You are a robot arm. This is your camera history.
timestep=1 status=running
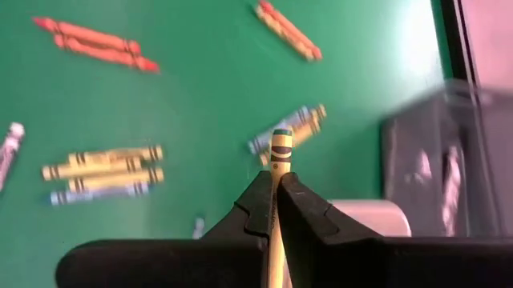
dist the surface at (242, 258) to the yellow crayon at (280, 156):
7.2 cm
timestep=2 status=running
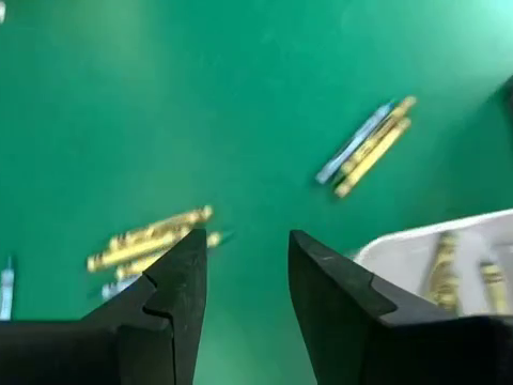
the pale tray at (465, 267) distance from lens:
25.6 cm
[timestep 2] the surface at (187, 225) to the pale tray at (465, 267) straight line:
19.7 cm
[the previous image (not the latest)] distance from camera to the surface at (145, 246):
3.4 cm
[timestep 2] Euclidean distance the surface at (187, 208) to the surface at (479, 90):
24.8 cm
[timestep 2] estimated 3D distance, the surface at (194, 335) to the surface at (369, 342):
3.9 cm
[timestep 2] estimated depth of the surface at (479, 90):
29.1 cm
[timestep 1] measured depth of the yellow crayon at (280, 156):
10.4 cm
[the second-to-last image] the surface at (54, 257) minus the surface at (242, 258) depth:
18.2 cm
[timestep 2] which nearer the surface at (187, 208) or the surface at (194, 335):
the surface at (194, 335)
